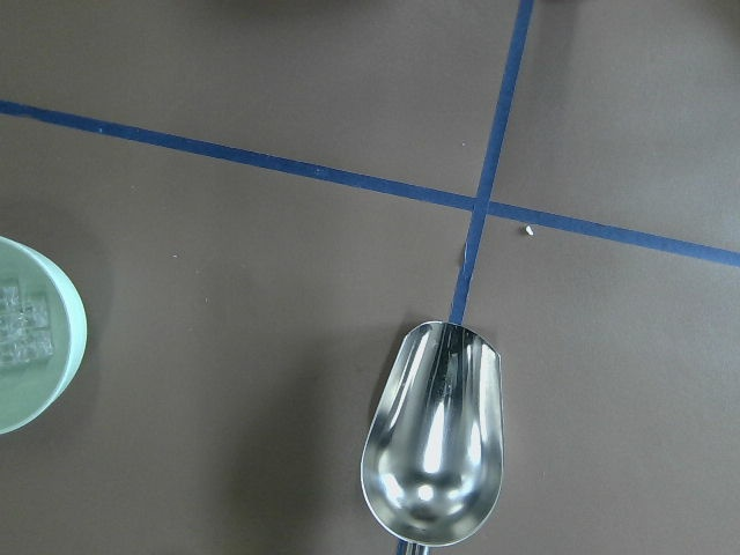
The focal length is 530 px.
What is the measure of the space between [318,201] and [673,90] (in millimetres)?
269

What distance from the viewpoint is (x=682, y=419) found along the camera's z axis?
1.295 ft

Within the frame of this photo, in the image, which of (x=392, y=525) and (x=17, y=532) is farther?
(x=17, y=532)

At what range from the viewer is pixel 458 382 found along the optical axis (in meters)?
0.382

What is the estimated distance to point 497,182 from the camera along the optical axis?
391 millimetres

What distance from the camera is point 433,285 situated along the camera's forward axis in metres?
0.394

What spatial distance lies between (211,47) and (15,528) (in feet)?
1.291

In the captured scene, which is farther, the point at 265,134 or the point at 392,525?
the point at 265,134

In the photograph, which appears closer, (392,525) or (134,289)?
(392,525)

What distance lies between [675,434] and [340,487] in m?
0.252

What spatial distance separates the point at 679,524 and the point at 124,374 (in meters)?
0.430

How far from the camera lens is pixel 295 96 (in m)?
0.391

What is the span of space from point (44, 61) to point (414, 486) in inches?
16.14

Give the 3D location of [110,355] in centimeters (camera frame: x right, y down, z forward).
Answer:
(-19.6, 6.0, 40.1)

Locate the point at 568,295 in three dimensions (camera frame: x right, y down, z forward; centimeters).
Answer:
(14.5, 1.4, 39.3)

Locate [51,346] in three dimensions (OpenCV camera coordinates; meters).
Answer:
(-0.236, 0.052, 0.393)

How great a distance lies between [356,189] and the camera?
393 millimetres

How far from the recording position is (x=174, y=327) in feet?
1.311

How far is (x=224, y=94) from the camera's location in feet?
1.287

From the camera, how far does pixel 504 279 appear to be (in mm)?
393

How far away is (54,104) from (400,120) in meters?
0.256
